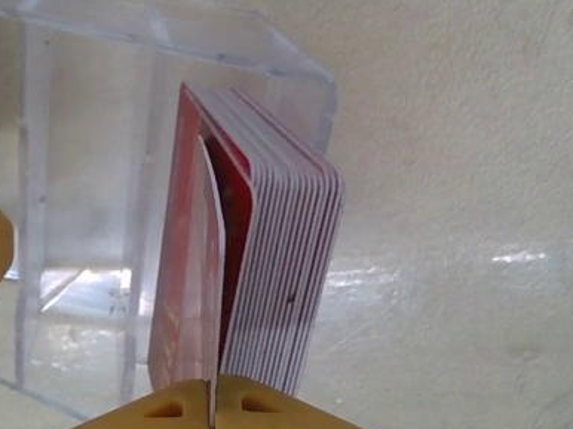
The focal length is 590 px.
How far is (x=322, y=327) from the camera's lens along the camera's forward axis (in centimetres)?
19.8

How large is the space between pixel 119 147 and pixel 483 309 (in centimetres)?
12.4

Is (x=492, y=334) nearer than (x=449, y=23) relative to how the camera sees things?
No

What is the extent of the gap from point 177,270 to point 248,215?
0.135 ft

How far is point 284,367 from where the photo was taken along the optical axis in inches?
4.26

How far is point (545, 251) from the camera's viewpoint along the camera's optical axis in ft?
0.592

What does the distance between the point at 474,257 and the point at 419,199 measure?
2.5 centimetres

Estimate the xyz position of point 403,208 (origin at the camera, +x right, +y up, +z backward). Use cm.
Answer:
(3.4, 0.2, -17.9)

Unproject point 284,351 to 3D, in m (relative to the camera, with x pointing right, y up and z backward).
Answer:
(-0.001, -0.024, -0.106)

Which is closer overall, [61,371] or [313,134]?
[313,134]

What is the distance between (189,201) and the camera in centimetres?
12.3

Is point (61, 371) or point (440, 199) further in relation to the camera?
point (61, 371)

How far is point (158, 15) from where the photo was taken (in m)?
0.160

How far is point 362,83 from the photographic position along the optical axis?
6.50 inches

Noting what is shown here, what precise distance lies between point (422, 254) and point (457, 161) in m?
0.031

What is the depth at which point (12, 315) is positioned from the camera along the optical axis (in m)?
0.209

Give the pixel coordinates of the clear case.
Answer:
(37, 125)

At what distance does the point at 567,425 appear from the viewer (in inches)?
8.04
